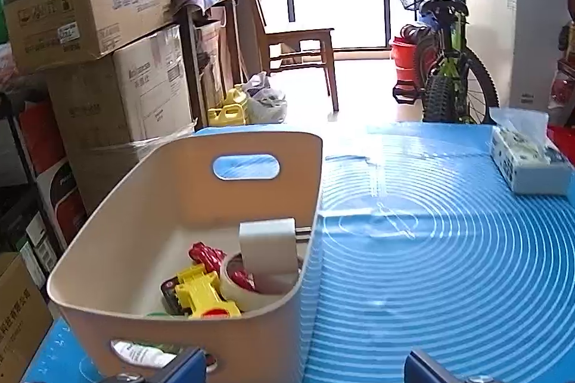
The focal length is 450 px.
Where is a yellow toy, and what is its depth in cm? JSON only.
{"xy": [199, 290], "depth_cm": 38.4}
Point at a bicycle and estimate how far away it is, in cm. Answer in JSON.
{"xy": [444, 83], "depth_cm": 90.1}
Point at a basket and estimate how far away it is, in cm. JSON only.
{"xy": [173, 202], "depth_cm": 51.7}
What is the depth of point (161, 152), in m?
0.484
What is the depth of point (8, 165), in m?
1.012
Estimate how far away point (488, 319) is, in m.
0.390
